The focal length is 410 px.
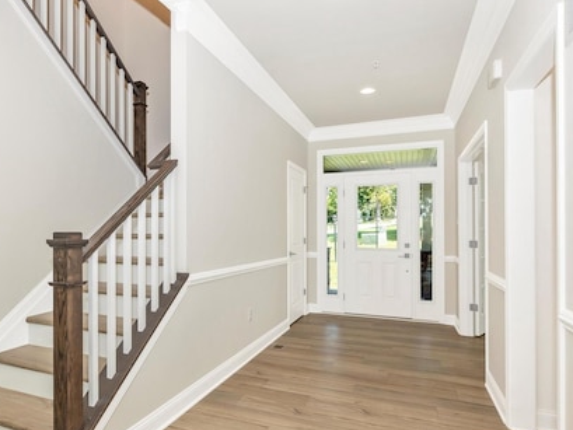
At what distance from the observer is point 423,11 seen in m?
2.89

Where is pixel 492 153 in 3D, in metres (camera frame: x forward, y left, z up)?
(3.00, -1.41, 0.41)

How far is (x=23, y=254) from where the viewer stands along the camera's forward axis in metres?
2.54

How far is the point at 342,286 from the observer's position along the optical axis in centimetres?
585

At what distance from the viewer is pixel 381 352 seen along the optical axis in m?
4.00

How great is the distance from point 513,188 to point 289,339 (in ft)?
8.89

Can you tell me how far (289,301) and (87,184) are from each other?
2639 mm

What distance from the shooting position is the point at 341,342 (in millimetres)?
4307

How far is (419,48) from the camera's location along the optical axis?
11.2 feet

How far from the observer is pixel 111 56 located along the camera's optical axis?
12.0 feet

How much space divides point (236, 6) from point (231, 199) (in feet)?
4.56

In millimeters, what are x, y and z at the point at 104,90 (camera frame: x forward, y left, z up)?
(3496, 1602, 1085)

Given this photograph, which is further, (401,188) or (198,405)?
(401,188)

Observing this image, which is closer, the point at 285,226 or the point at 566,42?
the point at 566,42

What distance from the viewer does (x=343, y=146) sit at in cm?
576

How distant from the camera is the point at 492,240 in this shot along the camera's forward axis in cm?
300

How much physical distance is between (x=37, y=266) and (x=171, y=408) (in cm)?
135

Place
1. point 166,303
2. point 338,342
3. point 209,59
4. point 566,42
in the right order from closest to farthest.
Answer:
point 566,42
point 166,303
point 209,59
point 338,342

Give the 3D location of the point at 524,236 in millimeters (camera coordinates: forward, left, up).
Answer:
(2473, -1354, -131)

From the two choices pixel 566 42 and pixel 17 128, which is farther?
pixel 17 128

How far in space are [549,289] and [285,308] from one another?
275 cm

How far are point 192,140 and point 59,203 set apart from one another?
1113 millimetres

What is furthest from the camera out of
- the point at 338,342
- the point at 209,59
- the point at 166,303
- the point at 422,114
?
the point at 422,114
